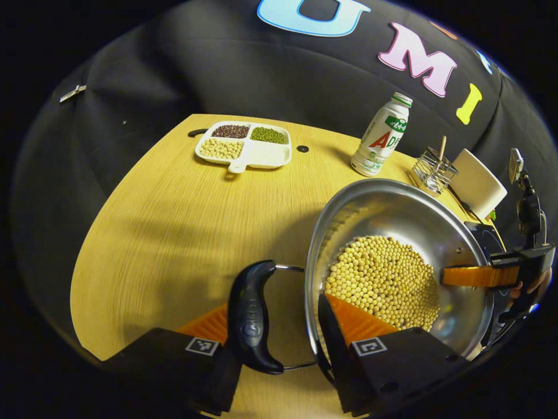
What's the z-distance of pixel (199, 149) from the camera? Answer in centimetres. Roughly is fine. Around 27 centimetres
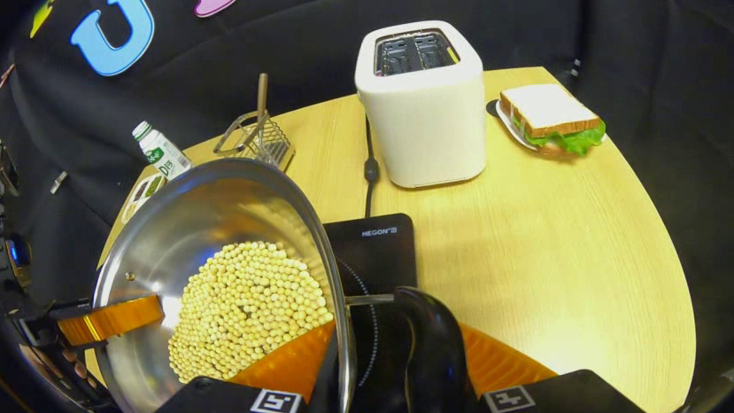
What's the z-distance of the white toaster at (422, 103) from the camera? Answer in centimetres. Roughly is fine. Around 24 centimetres
